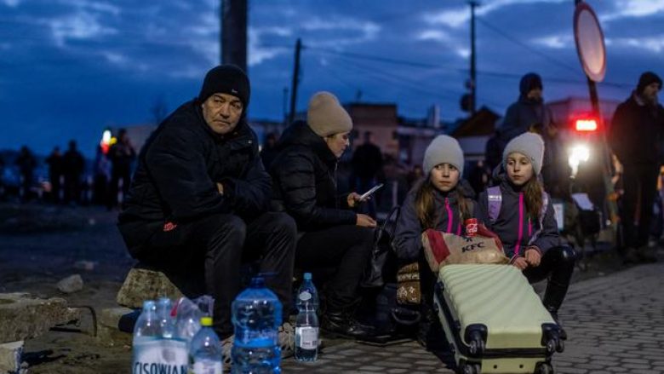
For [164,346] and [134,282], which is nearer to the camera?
[164,346]

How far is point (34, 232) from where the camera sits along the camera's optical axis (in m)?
16.4

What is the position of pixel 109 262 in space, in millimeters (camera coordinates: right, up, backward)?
(-2736, -931, -11000)

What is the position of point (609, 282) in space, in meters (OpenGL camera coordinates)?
(3.00, -1.03, -9.69)

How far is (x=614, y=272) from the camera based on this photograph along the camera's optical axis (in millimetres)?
10812

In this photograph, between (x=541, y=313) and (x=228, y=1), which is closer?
(x=541, y=313)

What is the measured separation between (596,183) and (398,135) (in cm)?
6537

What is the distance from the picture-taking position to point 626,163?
11328mm

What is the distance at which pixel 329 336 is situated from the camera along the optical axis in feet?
20.8

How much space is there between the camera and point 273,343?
4598 millimetres

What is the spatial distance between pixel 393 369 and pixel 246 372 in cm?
111

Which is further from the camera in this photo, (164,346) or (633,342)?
(633,342)

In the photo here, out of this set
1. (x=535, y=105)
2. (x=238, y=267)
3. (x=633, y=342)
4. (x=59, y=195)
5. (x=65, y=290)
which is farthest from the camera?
(x=59, y=195)

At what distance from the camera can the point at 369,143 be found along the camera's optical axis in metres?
19.6

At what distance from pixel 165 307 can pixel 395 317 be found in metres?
2.26

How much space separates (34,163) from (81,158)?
367cm

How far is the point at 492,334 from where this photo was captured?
15.2 ft

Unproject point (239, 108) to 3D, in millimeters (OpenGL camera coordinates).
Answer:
(-584, 495, -5660)

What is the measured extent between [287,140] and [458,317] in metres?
2.16

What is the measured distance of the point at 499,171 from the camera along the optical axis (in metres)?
6.87

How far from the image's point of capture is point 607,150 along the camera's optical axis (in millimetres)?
12547

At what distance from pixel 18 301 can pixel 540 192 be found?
11.8 ft

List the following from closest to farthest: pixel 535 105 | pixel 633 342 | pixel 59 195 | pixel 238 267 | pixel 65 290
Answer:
pixel 238 267 < pixel 633 342 < pixel 65 290 < pixel 535 105 < pixel 59 195
